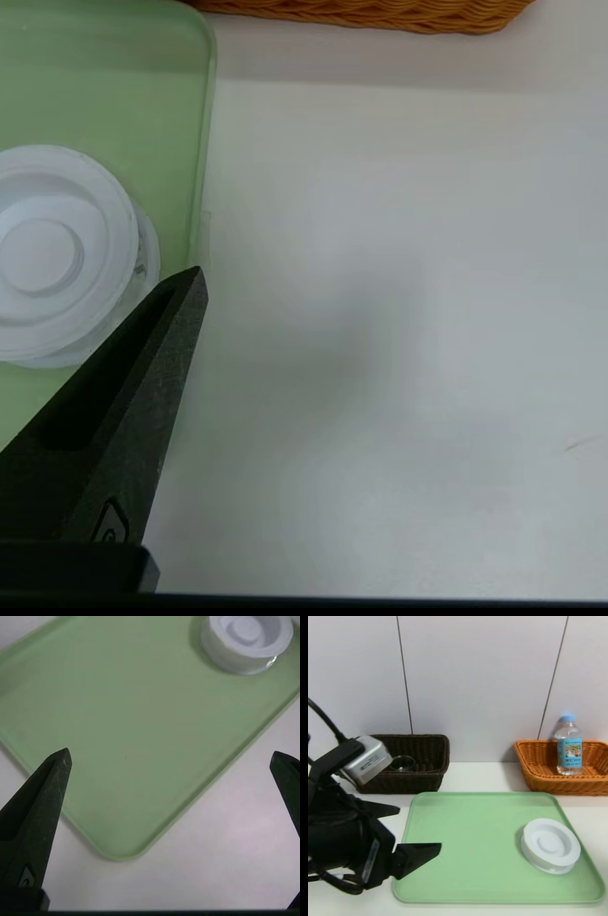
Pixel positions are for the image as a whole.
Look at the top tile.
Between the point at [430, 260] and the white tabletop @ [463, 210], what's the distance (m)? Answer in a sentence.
They're about 0.035 meters apart.

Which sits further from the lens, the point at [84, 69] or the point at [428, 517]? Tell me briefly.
The point at [84, 69].

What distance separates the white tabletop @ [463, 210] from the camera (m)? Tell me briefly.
0.300 meters or so.

